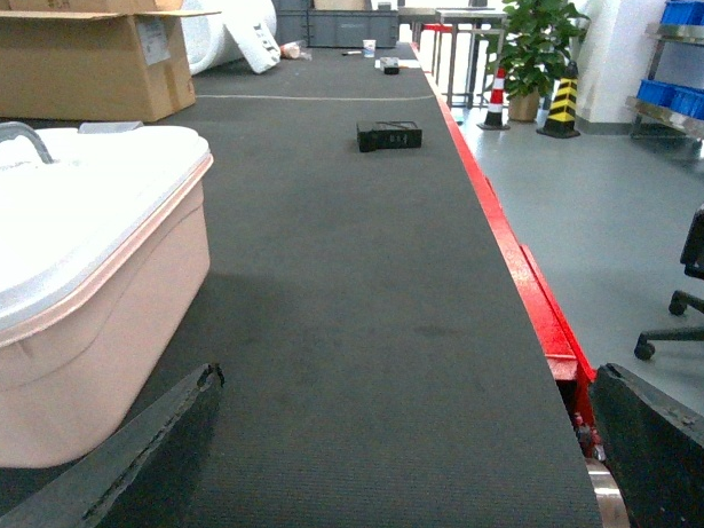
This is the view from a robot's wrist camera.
### what is distance of point (x=39, y=442) to the camera
Answer in centimetres. Round it. Answer in JSON.
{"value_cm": 29}

### Quick one: point (x=670, y=512) or the box at (x=103, y=333), which is farther out from the camera? Answer in JSON.
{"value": "box at (x=103, y=333)"}

### Given point (x=266, y=57) and point (x=610, y=447), return the one farther from the camera. Answer in JSON.
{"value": "point (x=266, y=57)"}

### What's the distance between the box at (x=103, y=333) and point (x=610, y=447)? Answer in centimetres. Round it. Answer in JSON.
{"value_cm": 30}

### Need the farther of point (x=334, y=442) and point (x=306, y=158) from the camera. Answer in JSON.
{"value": "point (x=306, y=158)"}

### Point (x=270, y=386) — depth? Answer in centimetres. Round it. Answer in JSON.
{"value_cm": 38}

